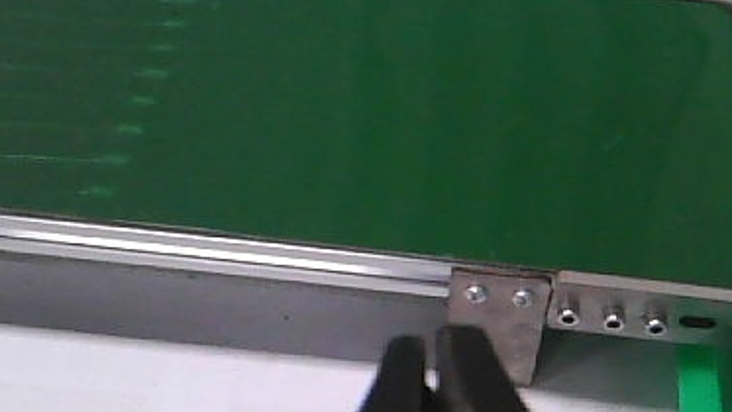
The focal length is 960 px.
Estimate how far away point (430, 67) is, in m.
0.36
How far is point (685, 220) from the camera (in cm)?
32.1
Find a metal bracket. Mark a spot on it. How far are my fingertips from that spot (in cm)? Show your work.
Where the fingertips would meet: at (449, 406), depth ≈ 11.7 cm
Metal bracket: at (503, 303), depth ≈ 31.8 cm
Ahead = object depth - fingertip depth = 31.8 - 11.7 = 20.1 cm
Right of the fingertips ≈ 1.9 cm
Down from the fingertips ≈ 2.0 cm
Distance = √(ahead² + right² + down²) = √(20.1² + 1.9² + 2.0²) = 20.3 cm
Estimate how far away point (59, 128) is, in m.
0.34
